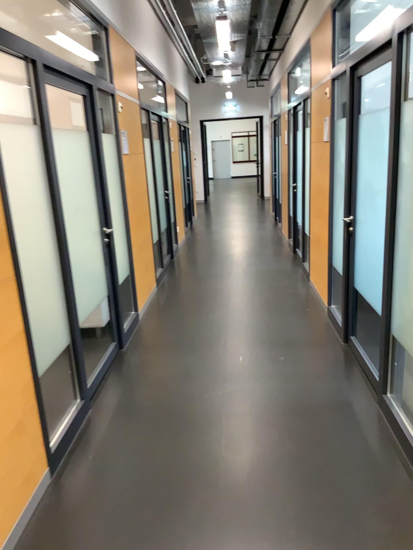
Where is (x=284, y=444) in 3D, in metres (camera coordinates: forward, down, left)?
(2.47, 0.95, -0.42)

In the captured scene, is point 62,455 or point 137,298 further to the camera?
point 137,298

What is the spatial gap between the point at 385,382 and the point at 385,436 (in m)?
0.28

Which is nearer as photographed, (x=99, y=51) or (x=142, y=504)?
(x=142, y=504)

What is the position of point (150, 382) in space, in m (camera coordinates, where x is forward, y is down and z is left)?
(3.22, 0.80, 0.39)

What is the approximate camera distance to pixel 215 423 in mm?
2697

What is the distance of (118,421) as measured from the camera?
2.77 m

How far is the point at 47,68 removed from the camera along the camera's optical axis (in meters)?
2.55

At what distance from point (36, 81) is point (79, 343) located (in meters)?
1.54

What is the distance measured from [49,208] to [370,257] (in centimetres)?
195

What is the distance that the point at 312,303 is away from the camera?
455cm

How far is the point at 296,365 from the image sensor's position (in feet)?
10.9

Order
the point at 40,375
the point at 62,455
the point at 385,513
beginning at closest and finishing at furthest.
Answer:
the point at 385,513, the point at 40,375, the point at 62,455

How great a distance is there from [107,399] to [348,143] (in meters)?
2.42

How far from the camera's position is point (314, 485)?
7.12 ft

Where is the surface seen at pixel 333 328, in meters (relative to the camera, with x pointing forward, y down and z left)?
(3.84, 0.50, -1.07)

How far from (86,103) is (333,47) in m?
2.23

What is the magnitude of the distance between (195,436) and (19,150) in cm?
175

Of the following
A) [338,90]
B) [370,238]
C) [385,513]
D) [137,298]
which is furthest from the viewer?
[137,298]

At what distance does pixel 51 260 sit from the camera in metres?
2.50

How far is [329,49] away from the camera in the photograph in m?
3.97

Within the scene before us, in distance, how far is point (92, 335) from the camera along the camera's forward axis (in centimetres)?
349

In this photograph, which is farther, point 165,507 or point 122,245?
point 122,245
